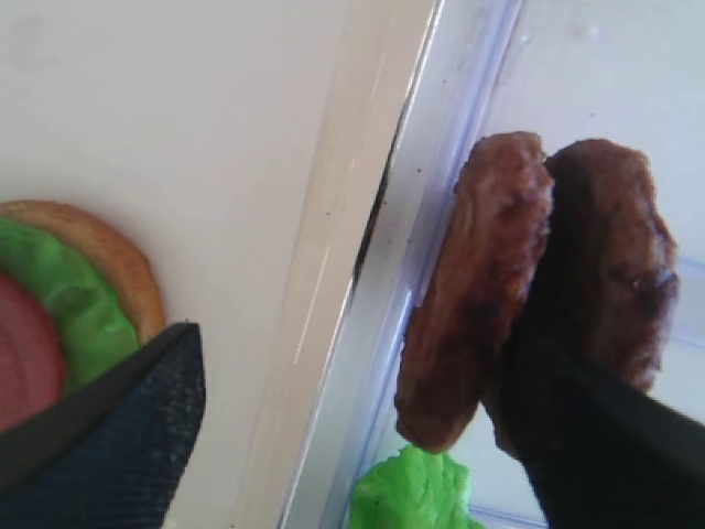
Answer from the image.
Operator: How big is the depth gap between pixel (322,438) and pixel (107,74) (cm)? Reply in plain English.
Robot: From the viewpoint, pixel (322,438) is farther than pixel (107,74) by approximately 3.4 centimetres.
Operator: How much depth separates pixel (12,479) from pixel (181,386) (cm)? Reply in plain English.
Robot: Pixel (181,386) is farther from the camera than pixel (12,479) by 4.6 centimetres.
Operator: Camera distance of pixel (477,217) (cm)? Reply in plain English.
Robot: The depth of pixel (477,217) is 11.9 centimetres.
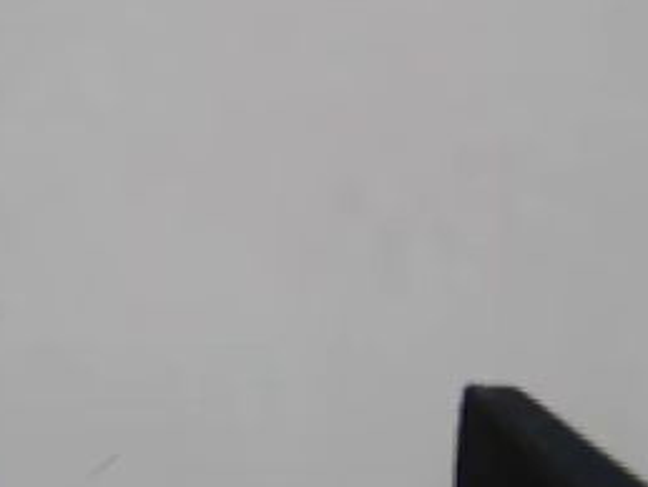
Operator: Camera distance of pixel (350,299) (cm)? Reply in plain English.
Robot: The depth of pixel (350,299) is 37.3 centimetres.
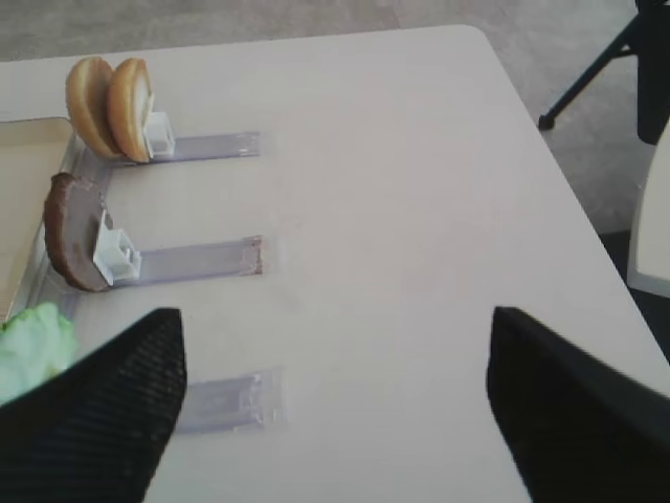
Operator: Camera distance of pixel (431,255) (cm)? Reply in plain English.
Robot: The depth of pixel (431,255) is 43.1 centimetres.
